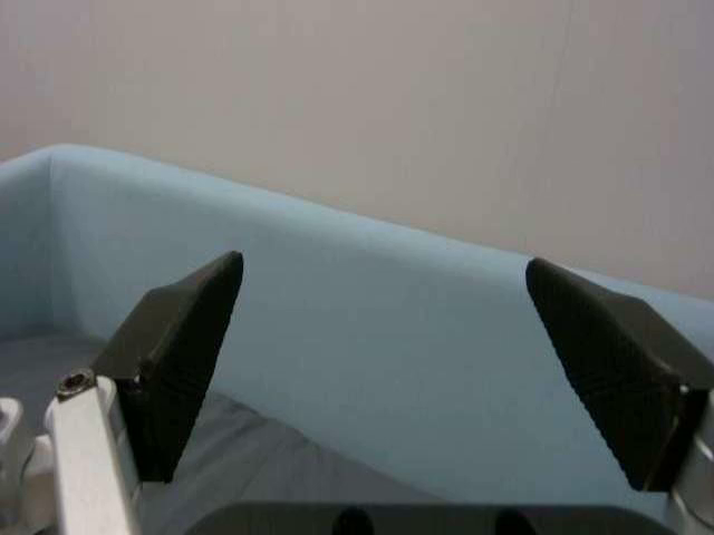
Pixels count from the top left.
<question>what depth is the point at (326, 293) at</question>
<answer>0.778 m</answer>
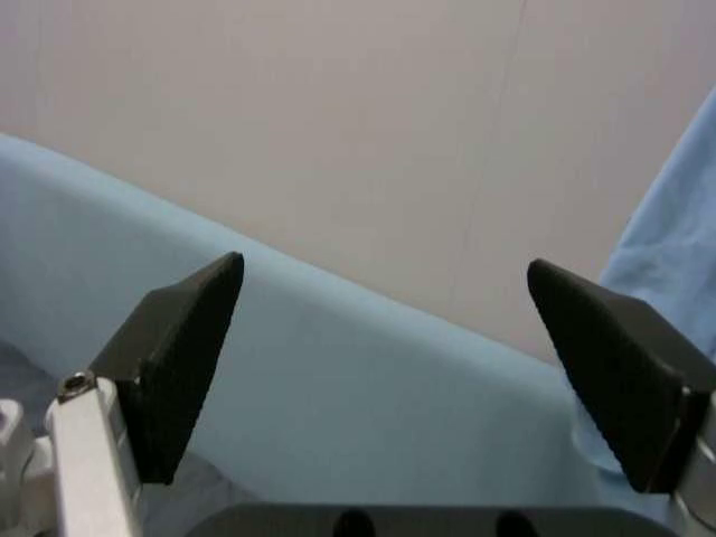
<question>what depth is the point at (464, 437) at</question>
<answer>0.704 m</answer>
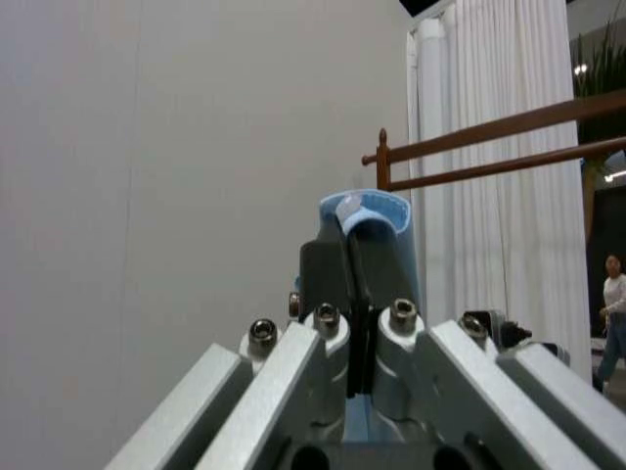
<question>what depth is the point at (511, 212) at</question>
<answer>1.182 m</answer>
